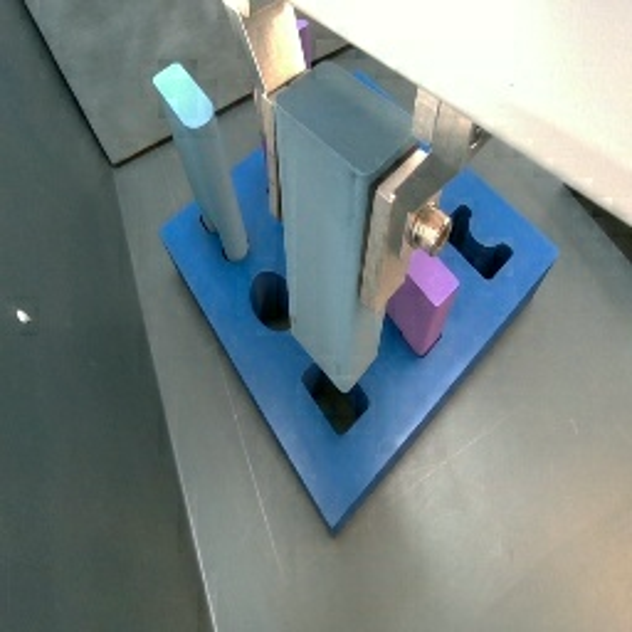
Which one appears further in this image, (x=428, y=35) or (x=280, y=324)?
(x=280, y=324)

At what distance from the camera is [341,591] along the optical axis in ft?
0.87

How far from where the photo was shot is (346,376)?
0.19 metres

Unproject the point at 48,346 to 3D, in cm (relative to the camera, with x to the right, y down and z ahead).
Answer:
(-16.5, 1.3, 24.3)

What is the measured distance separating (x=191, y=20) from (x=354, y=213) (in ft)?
1.31

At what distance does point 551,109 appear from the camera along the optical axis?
65mm

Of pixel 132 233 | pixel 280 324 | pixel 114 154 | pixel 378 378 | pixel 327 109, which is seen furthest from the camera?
pixel 114 154

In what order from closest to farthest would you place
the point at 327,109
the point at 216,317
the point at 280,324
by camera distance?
1. the point at 327,109
2. the point at 216,317
3. the point at 280,324

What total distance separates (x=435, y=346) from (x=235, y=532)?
177 millimetres

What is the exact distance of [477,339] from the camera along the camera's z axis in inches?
10.68

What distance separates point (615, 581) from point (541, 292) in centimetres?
16.9

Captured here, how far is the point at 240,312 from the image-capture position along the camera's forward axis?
0.971ft

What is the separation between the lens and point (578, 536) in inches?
10.40

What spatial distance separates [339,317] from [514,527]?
205mm

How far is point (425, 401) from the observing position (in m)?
0.26

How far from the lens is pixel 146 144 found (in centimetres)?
43.5

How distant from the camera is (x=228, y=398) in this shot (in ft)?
1.06

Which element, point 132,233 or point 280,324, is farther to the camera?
point 132,233

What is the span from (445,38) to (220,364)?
0.29m

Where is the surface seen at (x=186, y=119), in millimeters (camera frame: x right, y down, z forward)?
(-73, -89, 229)

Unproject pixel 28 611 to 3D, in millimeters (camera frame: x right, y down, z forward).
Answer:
(-123, 97, 169)

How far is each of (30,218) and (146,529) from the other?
187mm
